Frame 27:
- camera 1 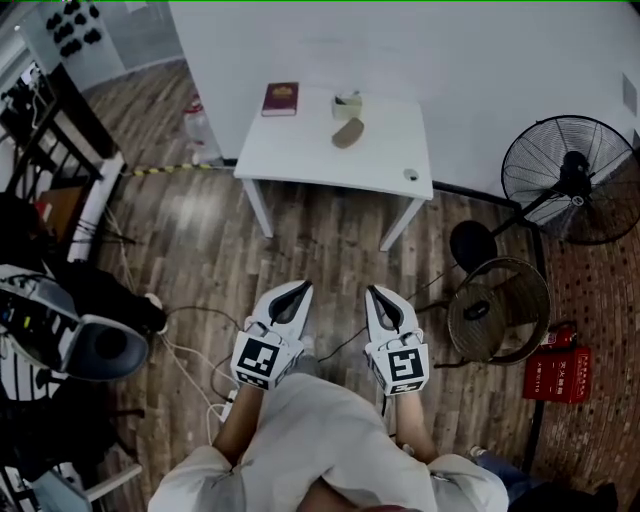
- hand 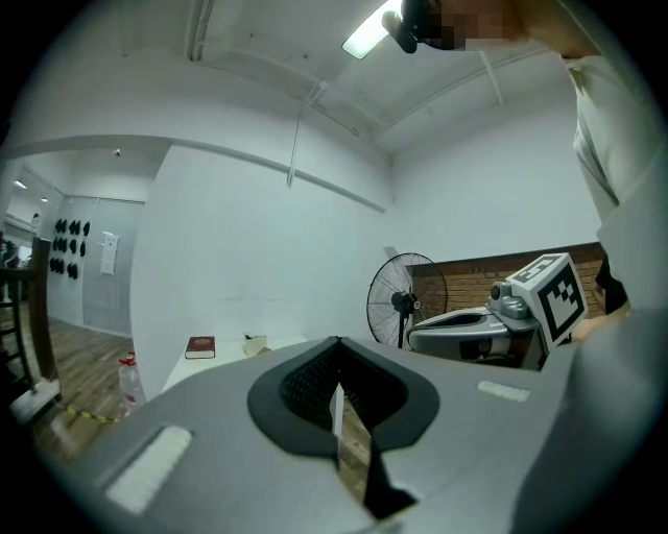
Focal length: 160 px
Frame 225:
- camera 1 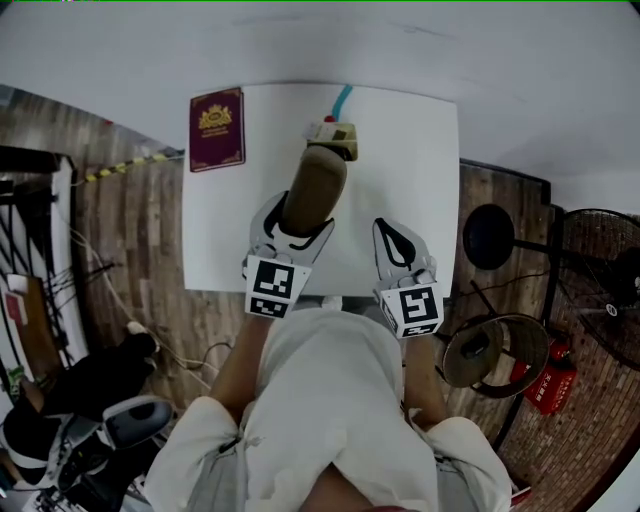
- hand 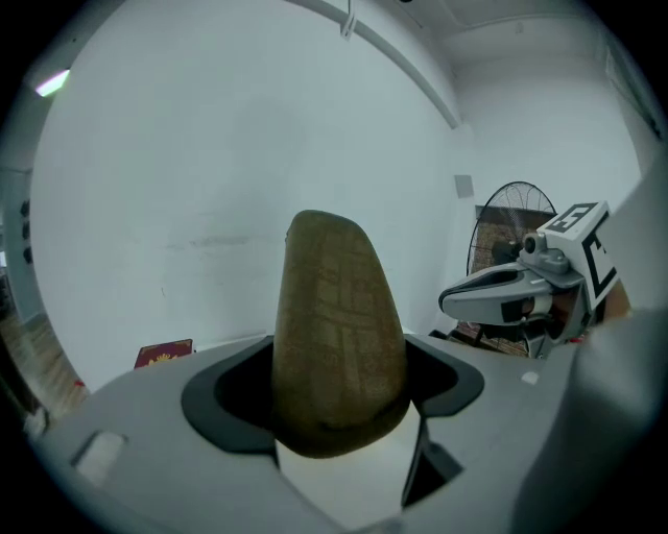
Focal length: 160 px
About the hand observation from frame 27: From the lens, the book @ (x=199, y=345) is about twenty-four inches away.
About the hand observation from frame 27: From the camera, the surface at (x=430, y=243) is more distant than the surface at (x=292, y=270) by thirteen inches.
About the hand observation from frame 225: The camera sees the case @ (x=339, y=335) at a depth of three inches.
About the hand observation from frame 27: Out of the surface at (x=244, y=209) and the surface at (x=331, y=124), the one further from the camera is the surface at (x=331, y=124).
